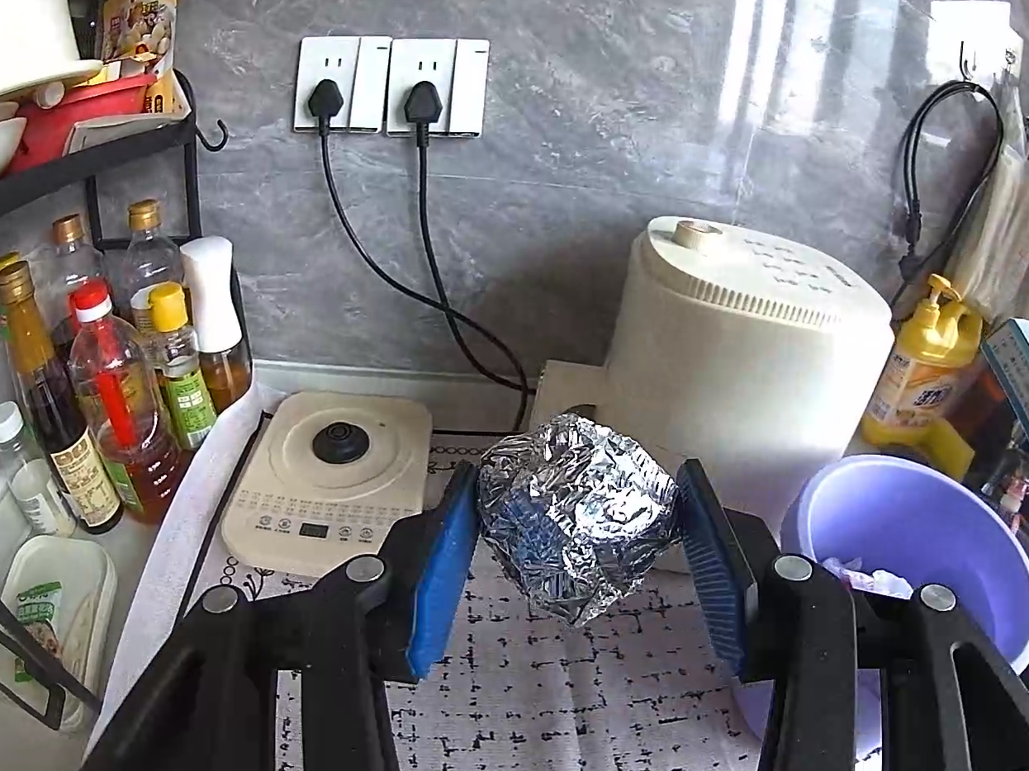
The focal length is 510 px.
Let's figure out how wide the foil ball is.
A. 41 mm
B. 20 mm
C. 10 mm
A.
How far does the patterned mat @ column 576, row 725 sit from the foil ball @ column 576, row 515?
A. 136 mm
B. 279 mm
B.
